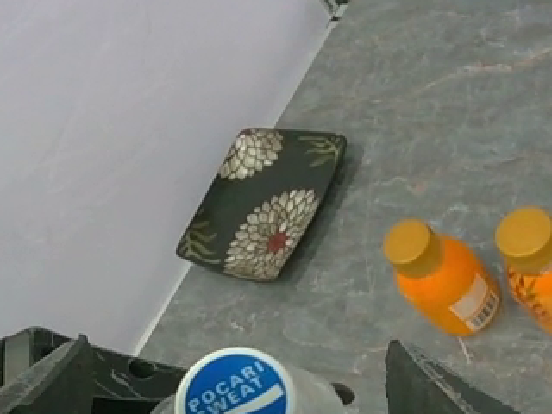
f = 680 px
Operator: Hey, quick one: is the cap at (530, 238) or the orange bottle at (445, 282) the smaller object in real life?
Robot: cap
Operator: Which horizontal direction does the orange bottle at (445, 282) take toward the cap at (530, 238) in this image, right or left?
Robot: right
